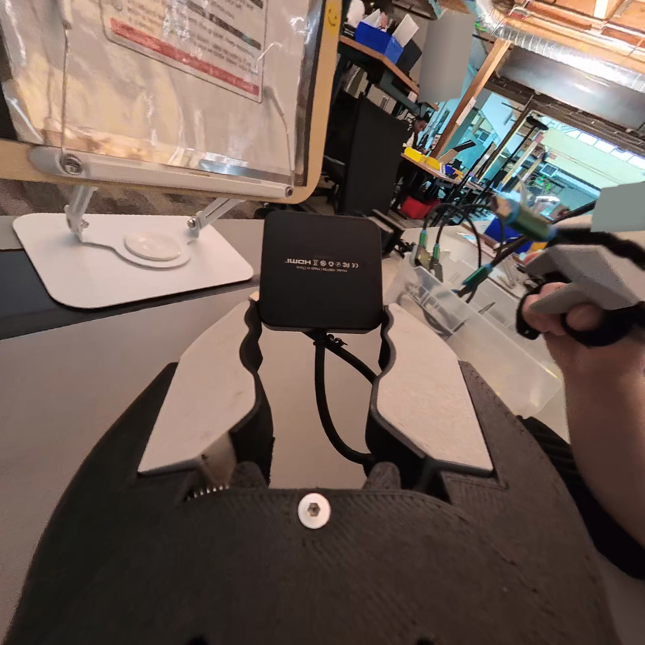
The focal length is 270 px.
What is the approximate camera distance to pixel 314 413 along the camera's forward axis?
28.2 centimetres

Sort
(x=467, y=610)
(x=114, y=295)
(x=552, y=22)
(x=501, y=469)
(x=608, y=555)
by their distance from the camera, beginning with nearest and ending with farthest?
(x=467, y=610), (x=501, y=469), (x=114, y=295), (x=608, y=555), (x=552, y=22)

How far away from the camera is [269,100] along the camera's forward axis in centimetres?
26.9

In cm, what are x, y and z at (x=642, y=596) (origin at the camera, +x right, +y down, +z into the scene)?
(34.2, 29.3, 28.9)

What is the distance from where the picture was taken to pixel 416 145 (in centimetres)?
428.0

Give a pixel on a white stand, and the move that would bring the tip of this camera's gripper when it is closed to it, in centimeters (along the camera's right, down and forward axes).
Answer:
[132, 258], offset (-22.3, -6.7, 17.4)

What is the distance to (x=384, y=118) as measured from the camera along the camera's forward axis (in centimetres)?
92.7

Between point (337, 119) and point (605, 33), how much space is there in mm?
4504

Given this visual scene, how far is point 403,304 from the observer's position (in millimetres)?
484

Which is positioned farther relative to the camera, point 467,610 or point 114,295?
point 114,295

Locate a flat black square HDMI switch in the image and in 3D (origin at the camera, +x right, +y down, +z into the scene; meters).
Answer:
(321, 268), at (-0.001, -0.026, 0.131)

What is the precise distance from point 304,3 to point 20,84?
0.249m

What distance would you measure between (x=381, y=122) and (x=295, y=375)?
99.3cm

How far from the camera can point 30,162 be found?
168mm

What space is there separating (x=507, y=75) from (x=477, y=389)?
7.137m

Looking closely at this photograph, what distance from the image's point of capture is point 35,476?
16.7 centimetres

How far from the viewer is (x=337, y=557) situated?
44 mm

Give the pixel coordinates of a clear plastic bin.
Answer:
(467, 335)

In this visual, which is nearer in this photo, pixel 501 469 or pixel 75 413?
pixel 501 469

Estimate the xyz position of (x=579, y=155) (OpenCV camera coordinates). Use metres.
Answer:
(4.720, -3.063, 4.960)
